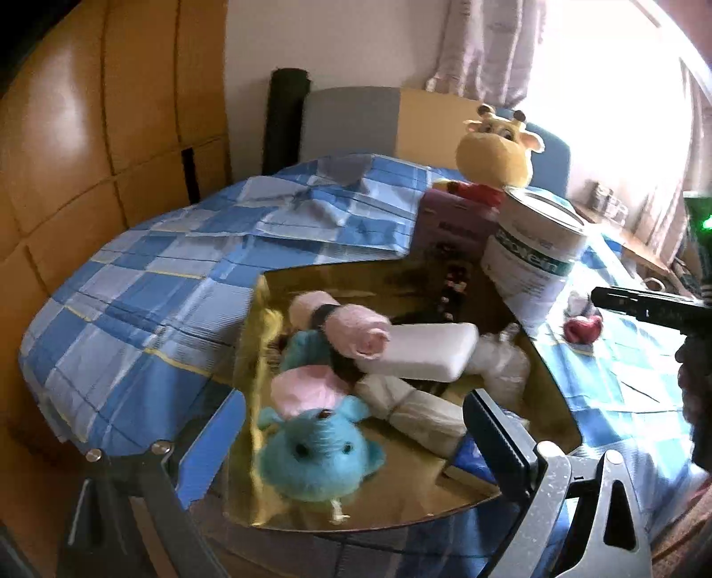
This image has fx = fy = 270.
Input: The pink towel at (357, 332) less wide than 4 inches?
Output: yes
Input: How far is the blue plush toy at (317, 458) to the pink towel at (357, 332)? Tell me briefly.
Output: Close to 4.0 inches.
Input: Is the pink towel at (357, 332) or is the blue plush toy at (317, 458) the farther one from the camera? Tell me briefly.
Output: I think the pink towel.
